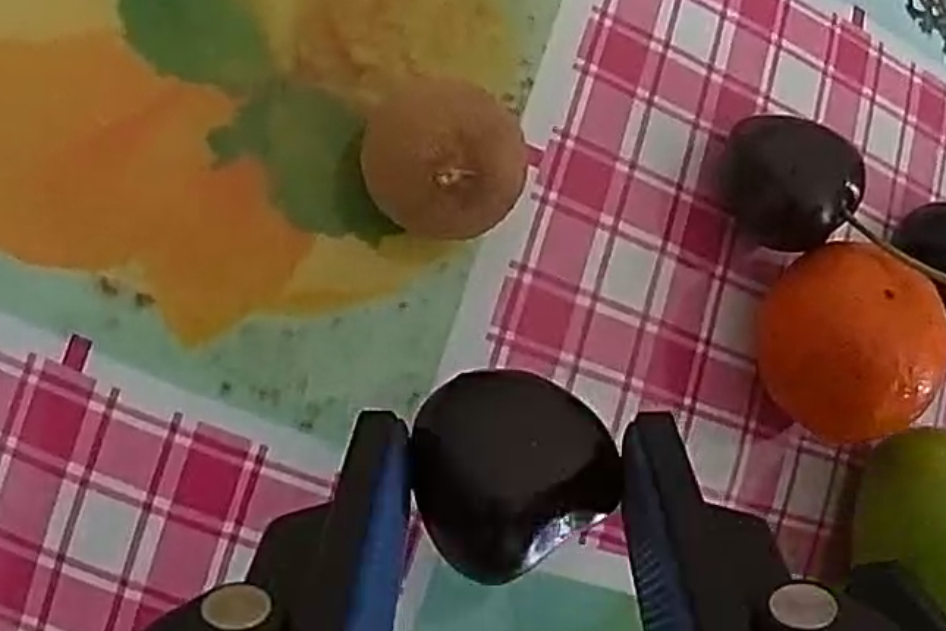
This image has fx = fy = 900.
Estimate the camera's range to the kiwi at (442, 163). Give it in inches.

5.1 in

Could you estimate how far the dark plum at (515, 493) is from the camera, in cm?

11.3 cm

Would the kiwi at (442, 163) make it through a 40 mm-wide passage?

Yes

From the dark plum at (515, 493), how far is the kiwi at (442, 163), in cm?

4.8 cm

